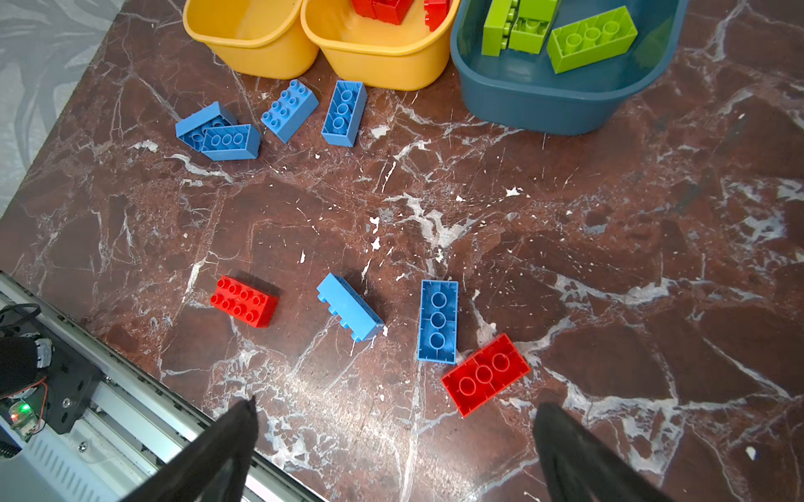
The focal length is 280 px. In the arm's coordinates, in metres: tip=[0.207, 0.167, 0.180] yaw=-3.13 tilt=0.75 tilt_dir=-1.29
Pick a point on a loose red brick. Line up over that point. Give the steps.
Loose red brick: pixel (486, 375)
Where the gripper would land: (431, 365)
Gap right in the picture ≈ 0.043 m
Gap up in the picture ≈ -0.006 m
Picture right, in the arm's axes = (cos(yaw), sin(yaw)) = (cos(-3.13), sin(-3.13)) = (-1.000, -0.012)
Picture up, in the arm's axes = (-sin(yaw), cos(yaw)) = (0.012, -1.000)
Move = gap right × picture right + gap up × picture up = 0.043 × (-1.000, -0.012) + (-0.006) × (0.012, -1.000) = (-0.043, 0.005) m
New position = tip + move = (0.207, 0.167) + (-0.043, 0.005) = (0.164, 0.172) m
Distance to move = √((-0.043)² + 0.005²) = 0.043 m
Lined up before moving (within 0.02 m)? 0.043 ≥ 0.02, so no
